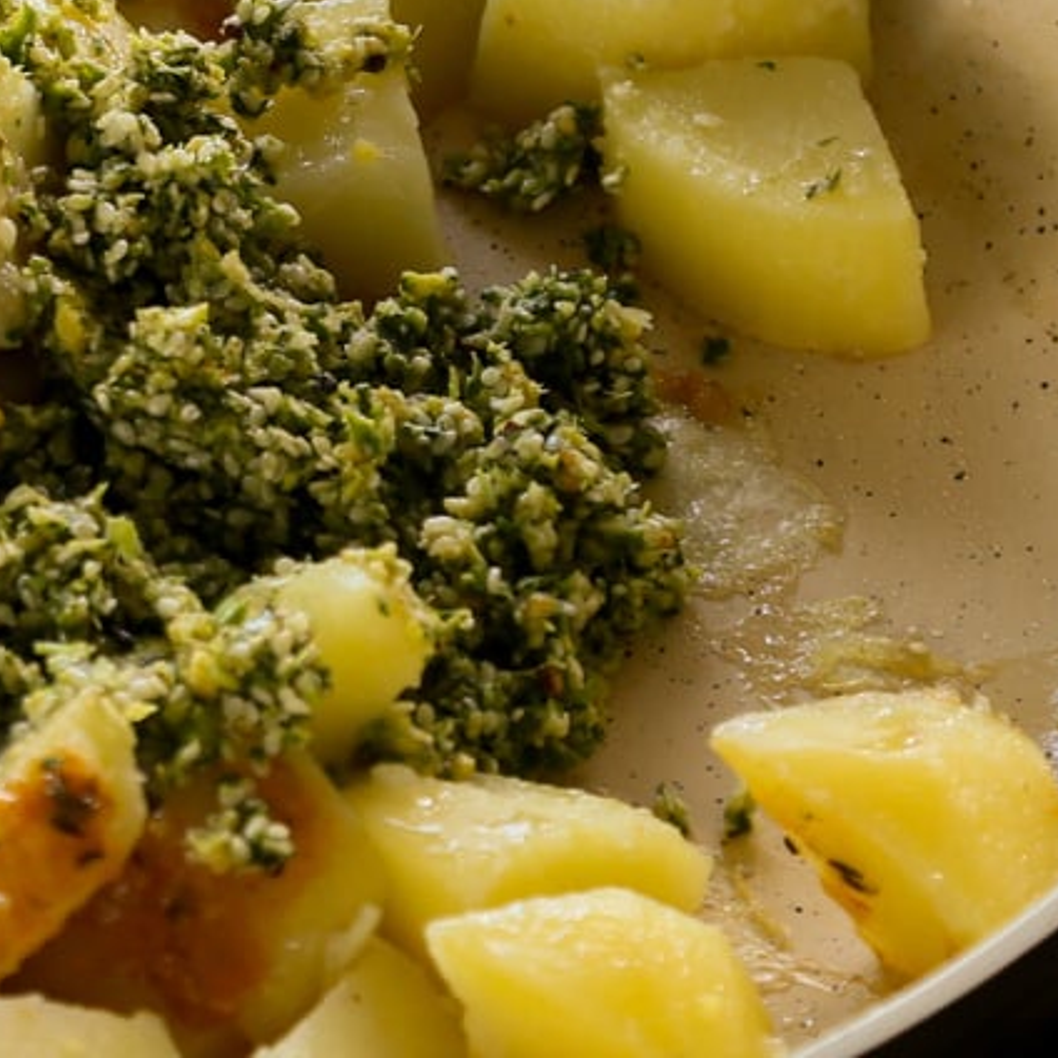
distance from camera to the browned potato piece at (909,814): 45 centimeters
